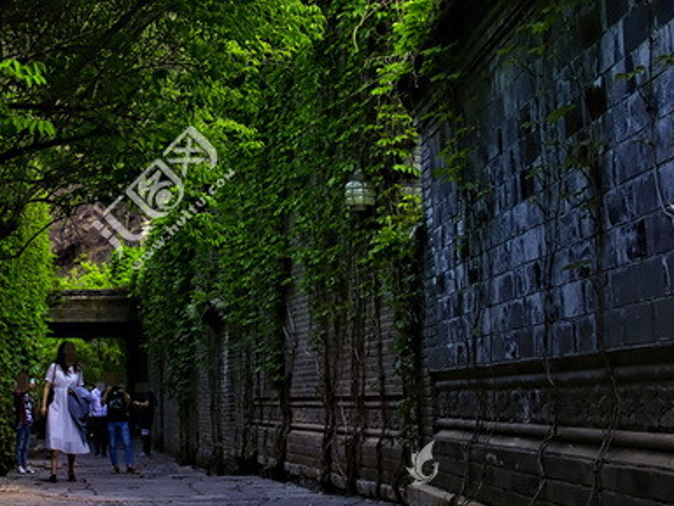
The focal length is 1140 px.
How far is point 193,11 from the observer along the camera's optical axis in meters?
7.82

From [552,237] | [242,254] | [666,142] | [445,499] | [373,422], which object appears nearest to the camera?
[666,142]

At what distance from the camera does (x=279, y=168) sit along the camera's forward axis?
15.6m

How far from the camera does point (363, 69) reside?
1206cm

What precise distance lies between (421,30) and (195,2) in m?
1.67

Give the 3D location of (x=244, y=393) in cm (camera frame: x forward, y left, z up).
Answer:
(1865, 153, -228)

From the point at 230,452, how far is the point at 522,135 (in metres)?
13.9

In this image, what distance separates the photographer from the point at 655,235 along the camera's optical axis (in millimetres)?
4854

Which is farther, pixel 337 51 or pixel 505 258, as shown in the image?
pixel 337 51

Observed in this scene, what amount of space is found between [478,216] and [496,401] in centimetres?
124

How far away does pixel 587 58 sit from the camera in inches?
221

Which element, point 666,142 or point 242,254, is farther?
point 242,254

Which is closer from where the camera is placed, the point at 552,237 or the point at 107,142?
the point at 552,237

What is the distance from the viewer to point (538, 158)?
21.1ft

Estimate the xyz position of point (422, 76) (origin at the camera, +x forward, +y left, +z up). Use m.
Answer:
(8.35, -0.61, 1.28)

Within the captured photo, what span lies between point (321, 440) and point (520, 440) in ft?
23.4

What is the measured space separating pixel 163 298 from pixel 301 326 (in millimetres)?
10715

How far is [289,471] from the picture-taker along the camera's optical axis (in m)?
15.5

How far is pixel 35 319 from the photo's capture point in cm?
1769

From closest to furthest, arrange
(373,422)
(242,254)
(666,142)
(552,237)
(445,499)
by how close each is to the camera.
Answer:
(666,142) → (552,237) → (445,499) → (373,422) → (242,254)

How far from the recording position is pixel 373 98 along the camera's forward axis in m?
11.8

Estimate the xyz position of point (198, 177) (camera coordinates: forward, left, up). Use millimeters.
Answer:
(10592, 1297, 706)

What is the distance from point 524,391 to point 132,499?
22.9 ft
